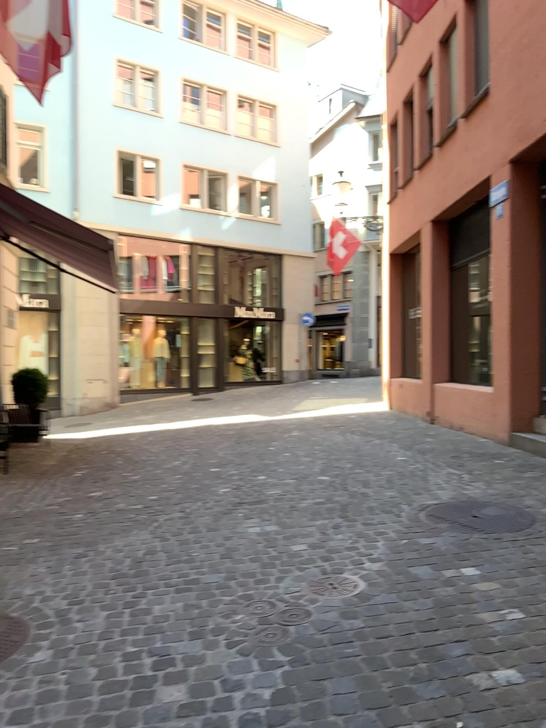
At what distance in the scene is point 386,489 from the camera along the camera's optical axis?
478 cm

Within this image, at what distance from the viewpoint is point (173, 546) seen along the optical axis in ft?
12.2

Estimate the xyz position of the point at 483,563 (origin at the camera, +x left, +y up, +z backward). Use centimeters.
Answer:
(-109, -104, -316)

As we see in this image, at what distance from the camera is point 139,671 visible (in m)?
2.30

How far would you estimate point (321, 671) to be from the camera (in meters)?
2.22

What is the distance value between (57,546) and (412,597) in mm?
2289

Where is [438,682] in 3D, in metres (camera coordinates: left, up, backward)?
(-0.57, -1.11, -2.12)

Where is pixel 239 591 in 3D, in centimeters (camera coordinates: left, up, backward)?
(17, -112, -298)

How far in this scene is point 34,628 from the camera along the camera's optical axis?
8.87 ft

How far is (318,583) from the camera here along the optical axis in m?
3.03

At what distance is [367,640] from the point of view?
2426mm

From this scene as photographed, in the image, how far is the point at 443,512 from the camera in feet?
13.5

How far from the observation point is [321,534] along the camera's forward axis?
3781 mm

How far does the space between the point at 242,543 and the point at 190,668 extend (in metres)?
1.40
